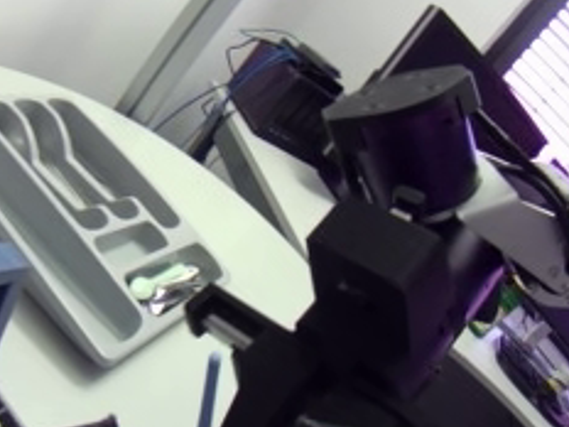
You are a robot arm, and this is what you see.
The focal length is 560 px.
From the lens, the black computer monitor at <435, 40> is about 1.090 m away.
